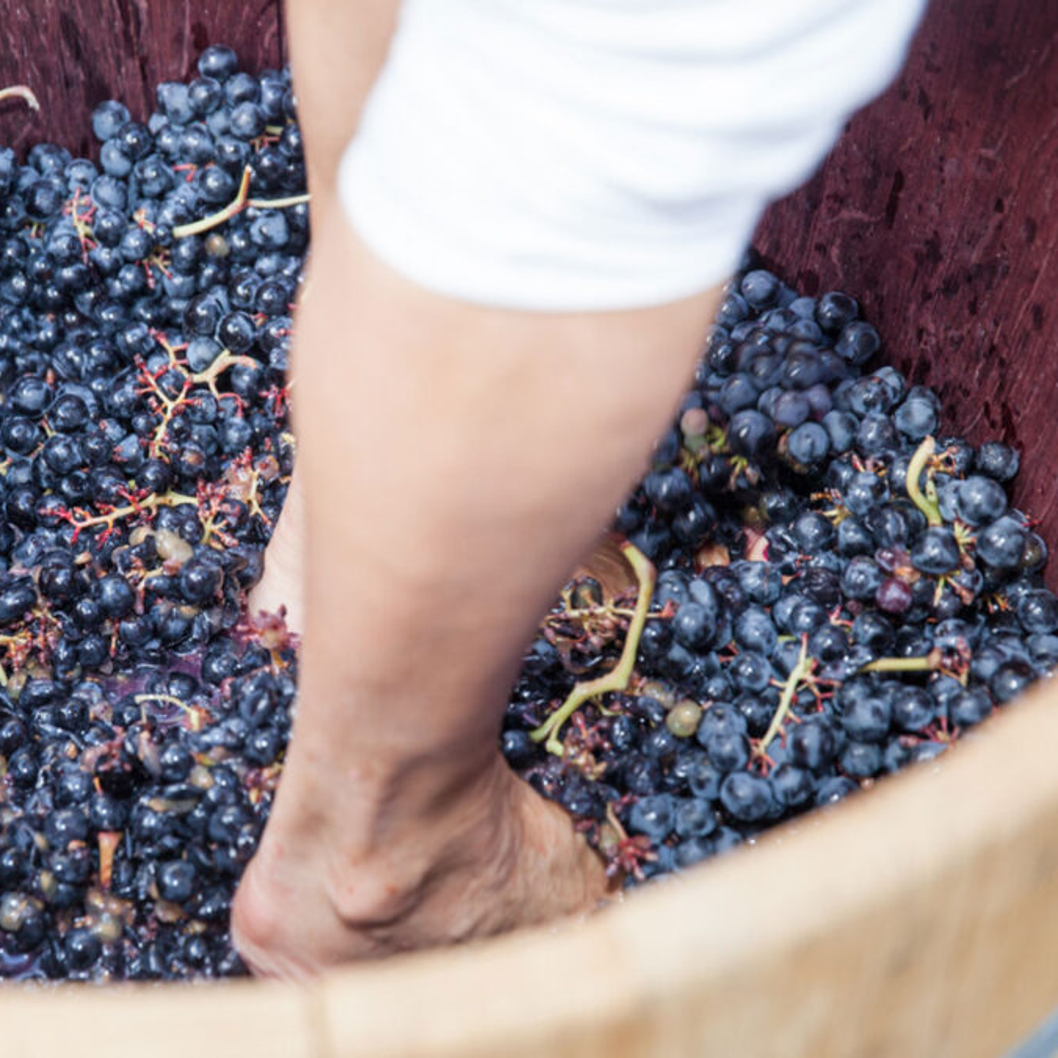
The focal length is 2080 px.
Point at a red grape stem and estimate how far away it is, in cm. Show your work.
Pixel: (618, 668)
Edge pixels: (554, 751), (655, 568)
Apparent span = √((655 − 554)² + (751 − 568)²) = 209 px
Actual span ≈ 8.0 cm
Distance from the camera = focal length × actual span ÷ apparent span = 2080 × 8.0 ÷ 209 = 79.6 cm
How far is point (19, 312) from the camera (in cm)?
98.4
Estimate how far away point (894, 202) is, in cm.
88.6
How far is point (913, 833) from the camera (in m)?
0.524
